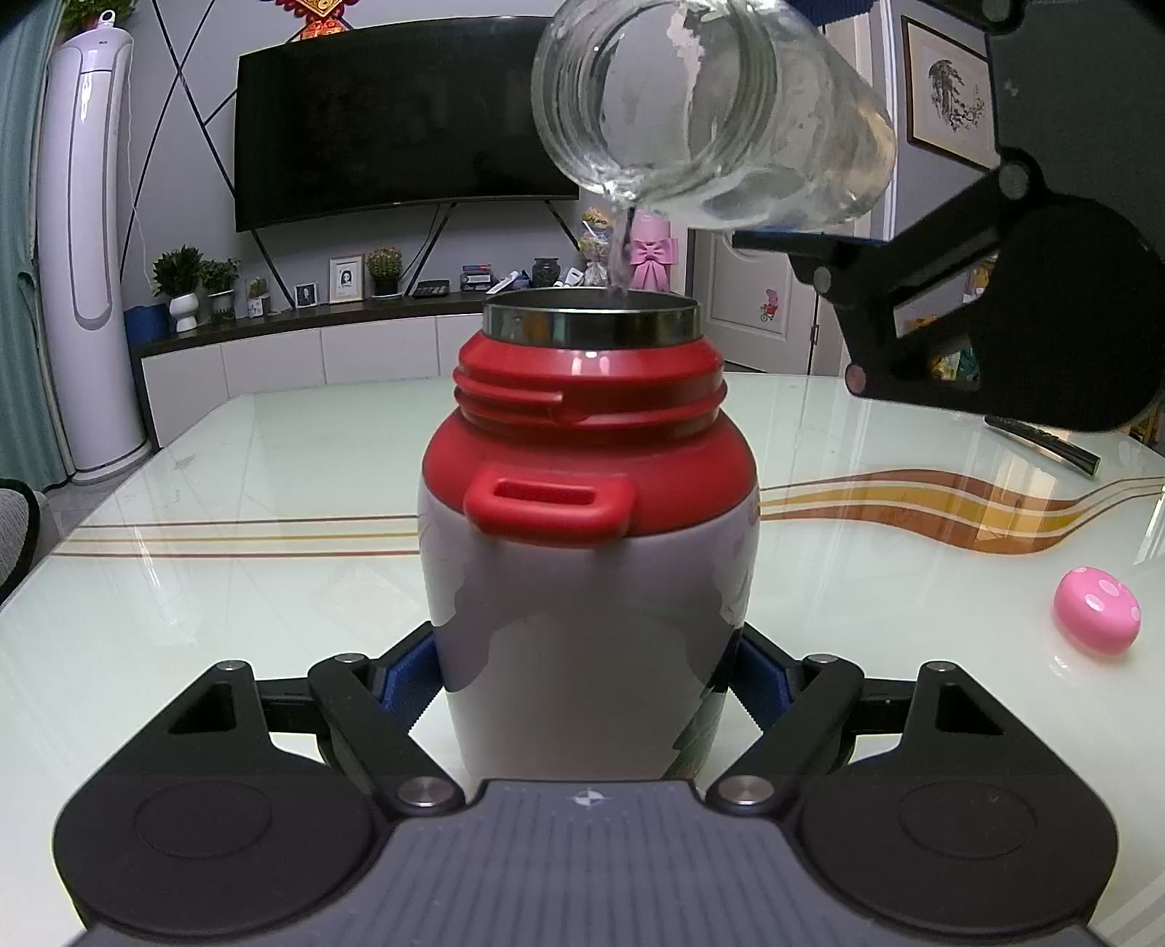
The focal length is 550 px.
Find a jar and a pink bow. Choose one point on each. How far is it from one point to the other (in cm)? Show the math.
Jar: pixel (588, 504), depth ≈ 8.2 cm
Pink bow: pixel (649, 254), depth ≈ 155.5 cm
Difference across the image ≈ 78.4 cm
Depth difference = 155.5 − 8.2 = 147.3 cm
Distance = √(difference across the image² + depth difference²) = √(78.4² + 147.3²) = 166.9 cm
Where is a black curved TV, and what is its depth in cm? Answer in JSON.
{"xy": [402, 113], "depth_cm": 129.3}
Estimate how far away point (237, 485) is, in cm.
32.1
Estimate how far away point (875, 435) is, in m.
0.436
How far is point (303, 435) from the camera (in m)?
0.401
